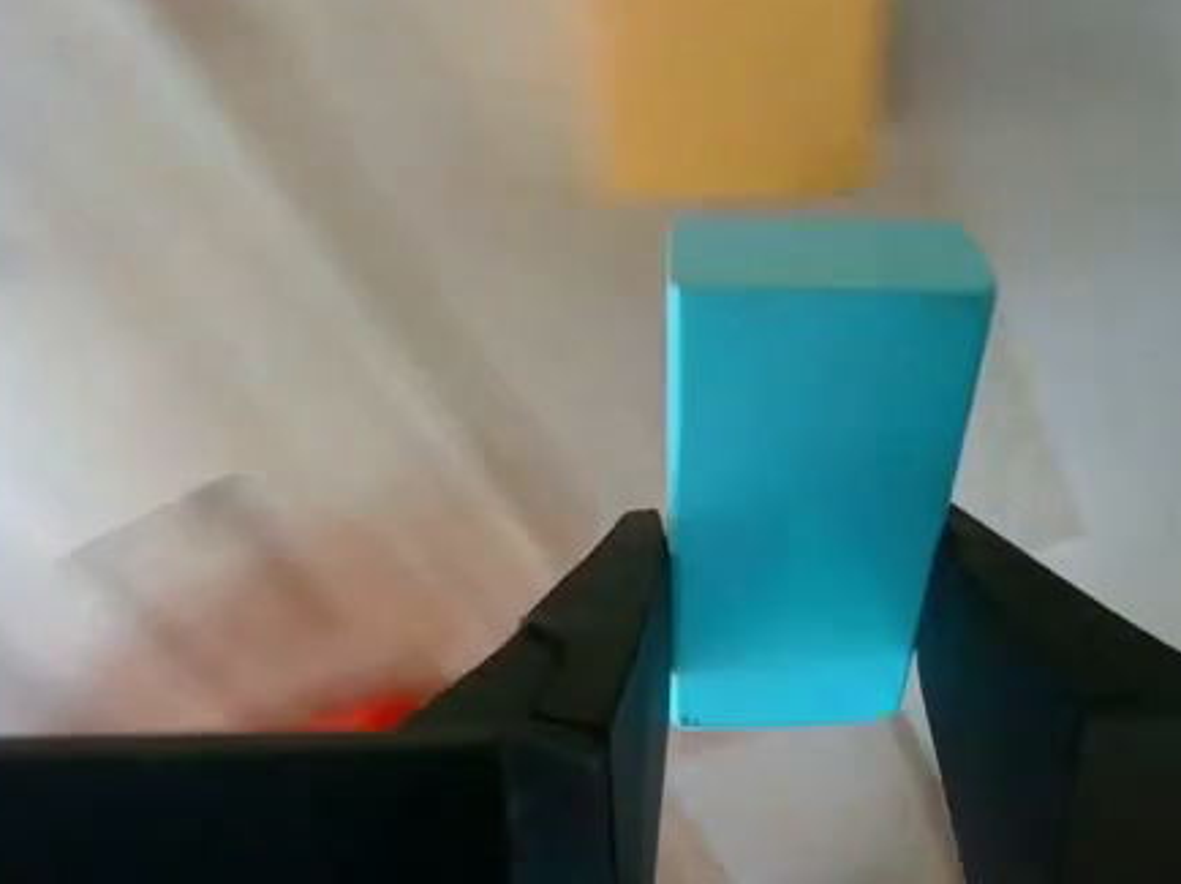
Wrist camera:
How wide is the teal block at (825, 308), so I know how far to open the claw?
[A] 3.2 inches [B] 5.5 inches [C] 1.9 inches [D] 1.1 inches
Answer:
D
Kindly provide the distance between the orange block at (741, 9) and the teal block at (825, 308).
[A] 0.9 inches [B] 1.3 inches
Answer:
B
